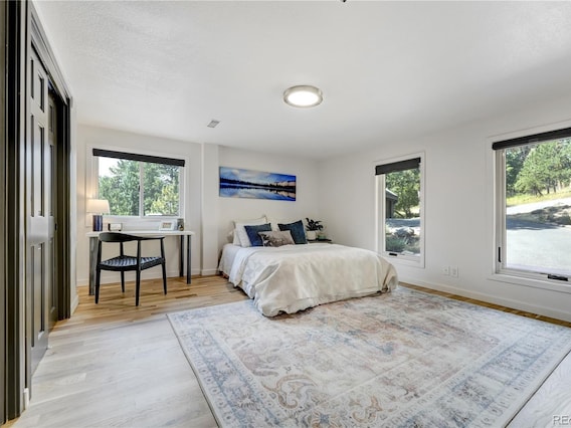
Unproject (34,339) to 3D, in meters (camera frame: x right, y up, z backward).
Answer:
(-1.56, -0.78, -1.77)

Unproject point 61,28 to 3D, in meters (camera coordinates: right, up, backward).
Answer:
(-1.50, 1.25, -1.90)

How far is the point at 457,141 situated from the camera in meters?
3.55

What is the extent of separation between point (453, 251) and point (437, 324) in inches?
58.1

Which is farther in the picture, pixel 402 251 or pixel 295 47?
pixel 402 251

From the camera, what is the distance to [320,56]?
211 cm

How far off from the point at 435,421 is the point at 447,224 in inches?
114

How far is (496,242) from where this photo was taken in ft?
10.5

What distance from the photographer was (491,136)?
3209mm

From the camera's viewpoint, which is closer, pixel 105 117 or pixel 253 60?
pixel 253 60

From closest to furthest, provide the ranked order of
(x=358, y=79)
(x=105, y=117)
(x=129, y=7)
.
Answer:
1. (x=129, y=7)
2. (x=358, y=79)
3. (x=105, y=117)

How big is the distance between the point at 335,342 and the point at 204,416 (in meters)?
1.11

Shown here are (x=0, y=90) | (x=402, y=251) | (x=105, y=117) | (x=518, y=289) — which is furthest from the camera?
(x=402, y=251)

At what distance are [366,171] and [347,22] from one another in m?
3.31

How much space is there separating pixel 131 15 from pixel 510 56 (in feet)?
8.85

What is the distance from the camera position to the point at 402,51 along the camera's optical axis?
2016 mm

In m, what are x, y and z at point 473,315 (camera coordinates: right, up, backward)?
(1.90, -1.03, -2.68)

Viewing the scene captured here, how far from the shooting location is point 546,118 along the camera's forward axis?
2.80m

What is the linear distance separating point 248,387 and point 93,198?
11.9ft

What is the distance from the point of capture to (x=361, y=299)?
3261 mm

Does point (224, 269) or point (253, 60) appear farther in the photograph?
point (224, 269)

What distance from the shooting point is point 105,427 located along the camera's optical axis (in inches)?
51.7

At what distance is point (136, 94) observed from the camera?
9.41 ft
